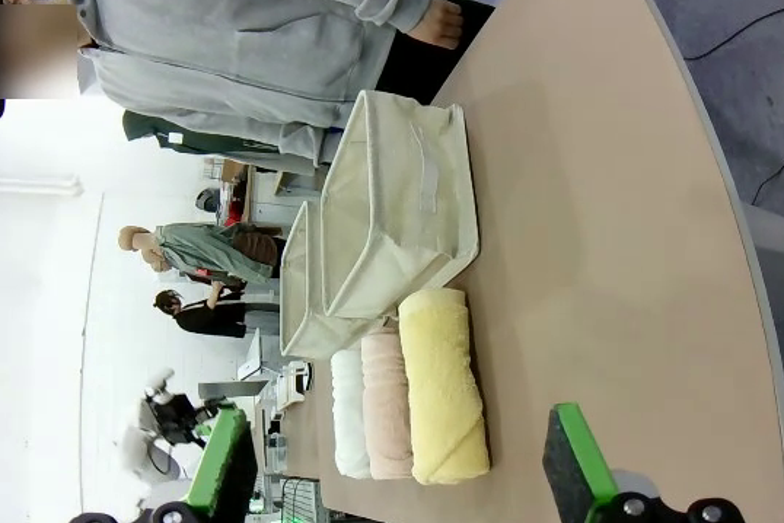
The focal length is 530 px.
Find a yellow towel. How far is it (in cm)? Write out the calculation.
Pixel: (443, 385)
Edge pixels: (435, 290), (452, 483)
Apparent size = √((452 - 435)² + (483 - 290)²) = 194 px
Real size ≈ 21.0 cm
Distance = focal length · real size / apparent size = 530 · 21.0 / 194 = 57.4 cm
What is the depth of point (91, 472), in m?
3.921
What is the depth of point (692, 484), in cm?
29.8
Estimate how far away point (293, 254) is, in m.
1.085
